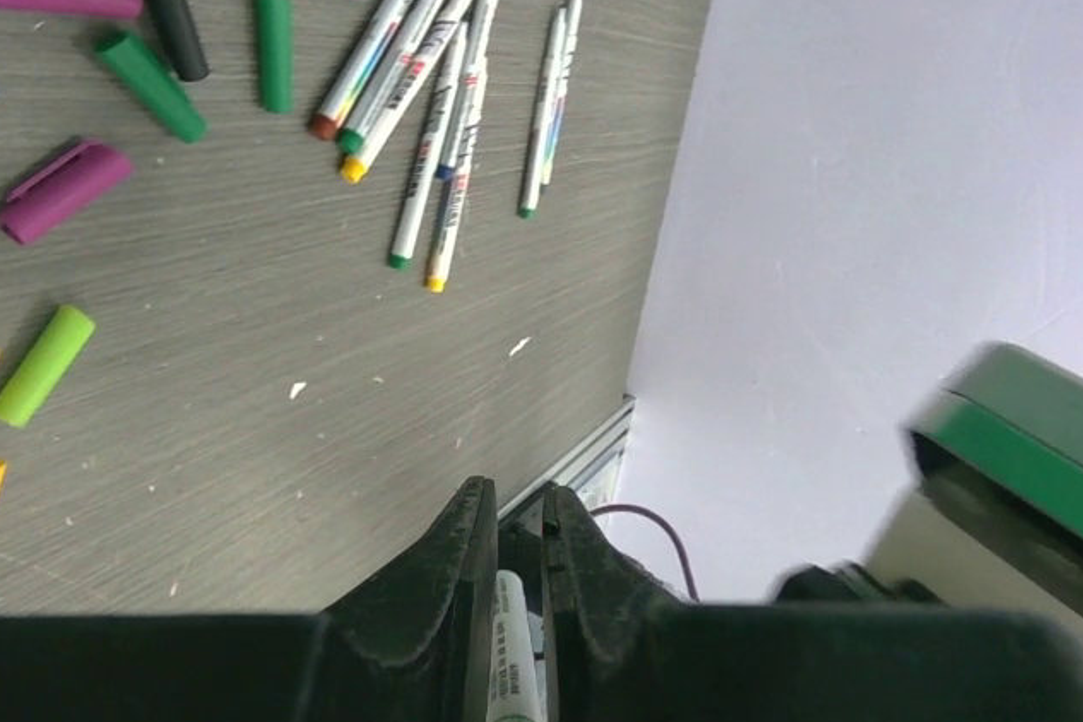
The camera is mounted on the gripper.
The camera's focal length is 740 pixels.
Before I go further, how long is the magenta plastic cap seen at (91, 168) (centimetres)? Digits only.
4.1
Depth of the pen seen at (443, 100) from the viewer (centimetres)? Digits only.
37.3
need width of the magenta plastic cap seen at (91, 168)
[centimetres] Digits only.
1.6
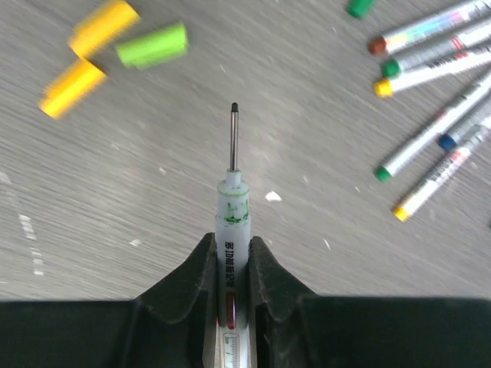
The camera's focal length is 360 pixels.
Before I go further, how long is the lime-green plastic cap seen at (159, 47) (centimetres)? Digits only.
4.1
Depth of the lime-green plastic cap seen at (159, 47) from the viewer (centimetres)? Digits only.
20.8
